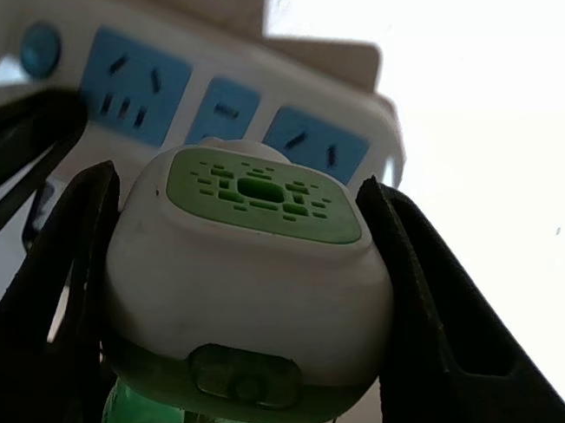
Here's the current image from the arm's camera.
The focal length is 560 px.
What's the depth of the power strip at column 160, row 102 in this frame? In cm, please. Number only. 19.4
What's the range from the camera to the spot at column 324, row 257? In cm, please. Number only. 8.7
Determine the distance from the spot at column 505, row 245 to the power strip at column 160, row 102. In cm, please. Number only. 16.1
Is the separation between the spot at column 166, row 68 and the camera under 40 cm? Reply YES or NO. YES
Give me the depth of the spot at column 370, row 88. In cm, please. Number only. 22.1
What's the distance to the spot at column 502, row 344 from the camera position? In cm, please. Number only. 8.6
